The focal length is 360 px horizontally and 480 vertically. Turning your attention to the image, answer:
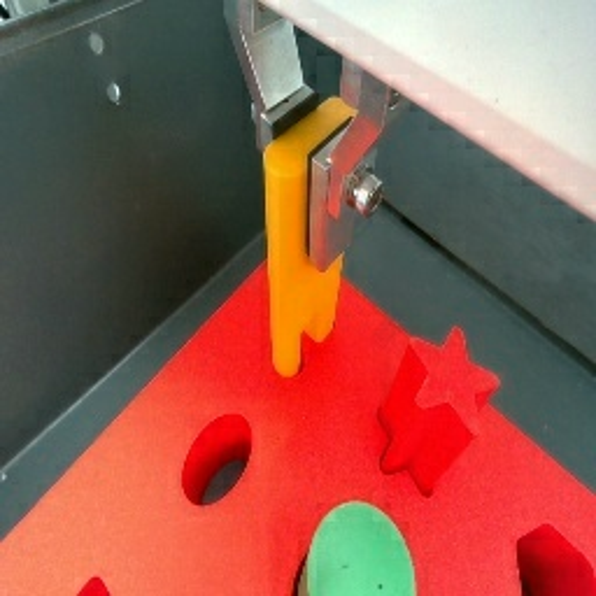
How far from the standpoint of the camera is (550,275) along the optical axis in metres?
0.266

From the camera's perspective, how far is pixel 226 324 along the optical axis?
20.5 centimetres

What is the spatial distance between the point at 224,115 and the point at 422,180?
0.171 metres

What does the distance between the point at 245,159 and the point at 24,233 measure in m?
0.147

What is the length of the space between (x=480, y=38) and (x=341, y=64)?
10.78 inches

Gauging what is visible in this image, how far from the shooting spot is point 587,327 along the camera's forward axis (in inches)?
10.08

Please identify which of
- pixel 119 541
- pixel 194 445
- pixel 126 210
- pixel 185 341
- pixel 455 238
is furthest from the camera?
pixel 455 238

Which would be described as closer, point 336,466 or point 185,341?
point 336,466

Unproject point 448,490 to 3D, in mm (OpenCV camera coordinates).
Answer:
(72, 67, 166)

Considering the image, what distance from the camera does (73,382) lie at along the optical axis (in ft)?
0.746

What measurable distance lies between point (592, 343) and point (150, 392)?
294 mm

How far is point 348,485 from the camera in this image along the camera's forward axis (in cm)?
16.5

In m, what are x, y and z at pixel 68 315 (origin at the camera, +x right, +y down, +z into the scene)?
(-0.133, 0.008, 0.215)

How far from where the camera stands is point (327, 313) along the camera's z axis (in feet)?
0.623

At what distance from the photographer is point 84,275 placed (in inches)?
8.47

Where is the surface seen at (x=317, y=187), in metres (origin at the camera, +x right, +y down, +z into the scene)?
(0.009, -0.028, 0.124)

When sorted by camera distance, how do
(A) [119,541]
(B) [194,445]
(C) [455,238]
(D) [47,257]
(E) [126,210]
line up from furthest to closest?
1. (C) [455,238]
2. (E) [126,210]
3. (D) [47,257]
4. (B) [194,445]
5. (A) [119,541]

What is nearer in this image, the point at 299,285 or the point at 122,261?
the point at 299,285

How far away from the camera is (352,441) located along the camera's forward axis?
0.577 feet

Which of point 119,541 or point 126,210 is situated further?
point 126,210

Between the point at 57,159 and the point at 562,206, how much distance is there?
328mm

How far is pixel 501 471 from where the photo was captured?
0.172 metres

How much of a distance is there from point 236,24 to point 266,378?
0.123m
